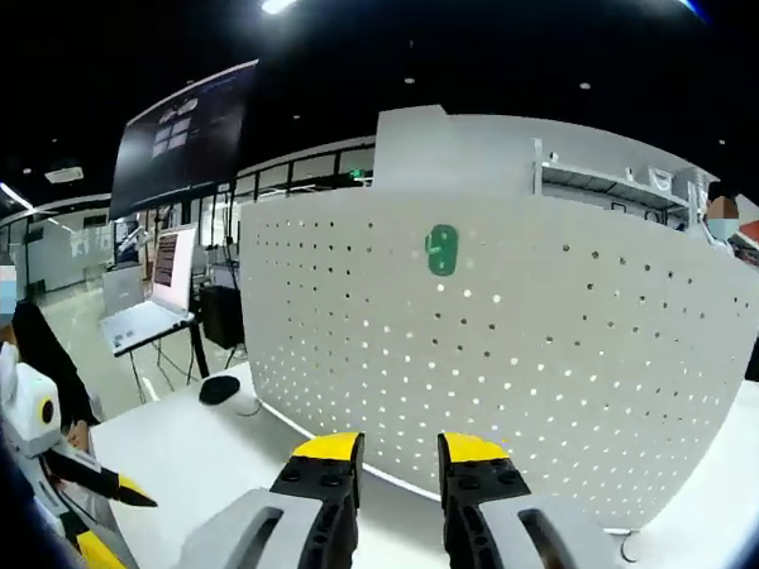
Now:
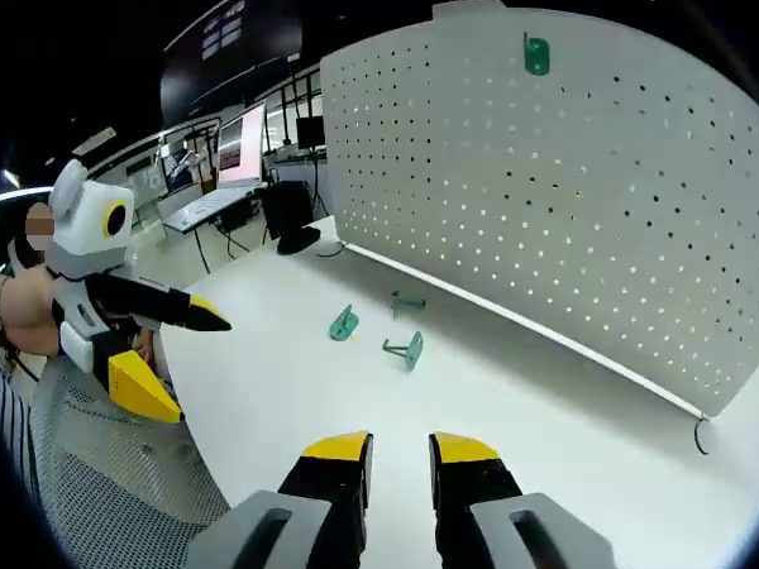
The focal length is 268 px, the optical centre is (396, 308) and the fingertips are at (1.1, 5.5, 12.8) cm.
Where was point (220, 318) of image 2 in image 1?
[147, 497]
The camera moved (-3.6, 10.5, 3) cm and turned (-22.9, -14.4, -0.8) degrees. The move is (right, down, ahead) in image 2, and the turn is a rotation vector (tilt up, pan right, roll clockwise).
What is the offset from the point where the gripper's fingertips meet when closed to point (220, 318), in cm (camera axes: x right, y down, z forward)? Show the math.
In image 1: (147, 497)
Lens distortion: too large to triangulate
Depth: about 20.2 cm
Right of the camera: about -15.7 cm
Down from the camera: about 0.9 cm
From the fingertips = (right, down, depth) - fingertips = (-15.7, 0.9, 20.2) - (1.1, 5.5, 12.8) = (-16.8, -4.6, 7.4) cm
If I closed now, would that point be between the fingertips? no
